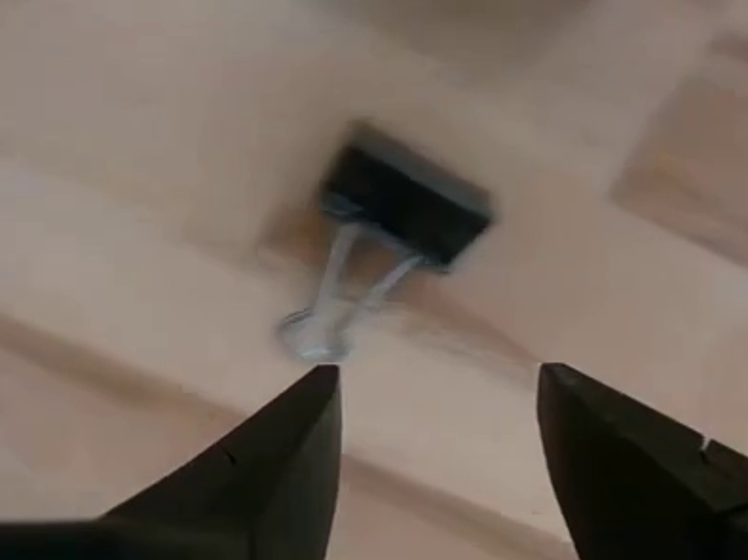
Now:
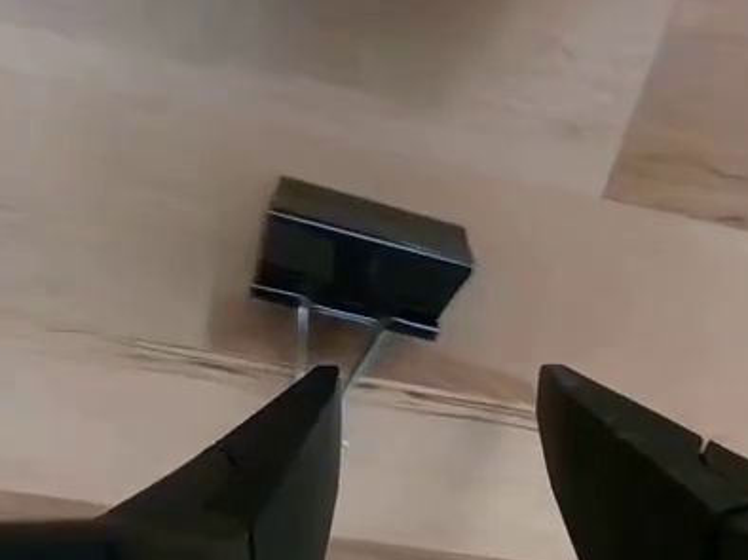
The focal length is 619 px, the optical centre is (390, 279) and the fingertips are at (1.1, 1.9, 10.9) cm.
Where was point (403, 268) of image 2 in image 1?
[437, 213]
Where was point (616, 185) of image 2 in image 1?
[617, 188]
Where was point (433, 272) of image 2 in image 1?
[459, 221]
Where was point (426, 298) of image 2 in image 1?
[446, 242]
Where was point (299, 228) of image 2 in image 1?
[366, 164]
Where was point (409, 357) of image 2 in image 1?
[419, 287]
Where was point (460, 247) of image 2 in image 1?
[483, 207]
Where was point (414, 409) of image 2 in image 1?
[410, 336]
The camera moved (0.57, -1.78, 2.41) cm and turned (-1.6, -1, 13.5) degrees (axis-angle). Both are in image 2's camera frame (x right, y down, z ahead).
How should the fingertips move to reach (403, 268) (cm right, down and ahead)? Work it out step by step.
Same point in image 1: (437, 213)
Lens distortion: small
With the camera's turn undone = (437, 213) rotated by (1.6, 1, -13.5) degrees = (429, 185)
Disparity in y = 185 - 268 = -83 px
Pixels from centre = 185 - 279 = -94 px
Depth = (focal length * move down - pixels from centre * move ahead) / disparity = (619 * (-1.78) - (-94) * 2.41) / (-83) = (-1101.82 - (-226.54)) / (-83) = -875.28 / (-83) = 10.5 cm
Right of the camera = (x - centre x) * depth / focal length = (403 - 390) * 10.5 / 619 = 0.2 cm
Down from the camera = (y - centre y) * depth / focal length = (268 - 279) * 10.5 / 619 = -0.2 cm
From the fingertips = (right, down, depth) - fingertips = (0.2, -0.2, 10.5) - (1.1, 1.9, 10.9) = (-0.9, -2.1, -0.4) cm
Would closing now pinch that exact spot? no
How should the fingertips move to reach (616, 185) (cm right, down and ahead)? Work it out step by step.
Same point in image 1: (617, 188)
Lens distortion: small
With the camera's turn undone = (617, 188) rotated by (1.6, 1, -13.5) degrees = (601, 117)
Disparity in y = 117 - 185 = -68 px
Pixels from centre = 117 - 279 = -162 px
Depth = (focal length * move down - pixels from centre * move ahead) / disparity = (619 * (-1.78) - (-162) * 2.41) / (-68) = (-1101.82 - (-390.42)) / (-68) = -711.4 / (-68) = 10.5 cm
Right of the camera = (x - centre x) * depth / focal length = (616 - 390) * 10.5 / 619 = 3.8 cm
Down from the camera = (y - centre y) * depth / focal length = (185 - 279) * 10.5 / 619 = -1.6 cm
From the fingertips = (right, down, depth) - fingertips = (3.8, -1.6, 10.5) - (1.1, 1.9, 10.9) = (2.7, -3.5, -0.4) cm
Would closing now pinch that exact spot? no
